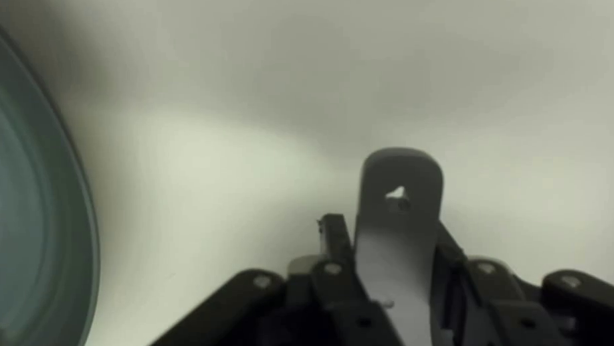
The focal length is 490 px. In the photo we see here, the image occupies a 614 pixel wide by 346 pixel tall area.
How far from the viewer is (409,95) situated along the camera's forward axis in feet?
0.68

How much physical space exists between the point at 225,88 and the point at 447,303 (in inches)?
4.69

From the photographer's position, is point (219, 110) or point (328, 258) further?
point (219, 110)

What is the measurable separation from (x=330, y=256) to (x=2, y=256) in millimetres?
161

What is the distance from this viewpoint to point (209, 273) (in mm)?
230

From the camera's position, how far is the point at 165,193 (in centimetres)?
21.5

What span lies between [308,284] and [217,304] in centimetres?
2.8

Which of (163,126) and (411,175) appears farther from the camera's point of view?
(163,126)

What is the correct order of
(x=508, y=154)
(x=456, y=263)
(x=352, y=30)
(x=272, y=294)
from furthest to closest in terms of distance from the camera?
(x=508, y=154) > (x=352, y=30) > (x=456, y=263) > (x=272, y=294)

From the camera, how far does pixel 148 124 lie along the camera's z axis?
204 millimetres

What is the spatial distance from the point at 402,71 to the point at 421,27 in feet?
0.06

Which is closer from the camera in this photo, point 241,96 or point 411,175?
point 411,175

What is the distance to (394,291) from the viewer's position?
0.507 feet

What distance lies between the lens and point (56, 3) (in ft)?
0.61

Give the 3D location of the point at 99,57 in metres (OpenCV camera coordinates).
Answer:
(-0.083, -0.046, 0.194)

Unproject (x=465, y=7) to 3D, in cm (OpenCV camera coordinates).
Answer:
(6.2, -6.5, 19.6)

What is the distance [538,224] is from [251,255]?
0.441ft

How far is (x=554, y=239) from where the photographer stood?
0.23 meters

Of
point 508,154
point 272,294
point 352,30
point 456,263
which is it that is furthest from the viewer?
point 508,154

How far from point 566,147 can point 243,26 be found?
0.15 metres

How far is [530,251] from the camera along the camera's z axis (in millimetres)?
237

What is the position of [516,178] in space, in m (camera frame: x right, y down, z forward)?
(0.093, 0.002, 0.223)

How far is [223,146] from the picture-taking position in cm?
20.9
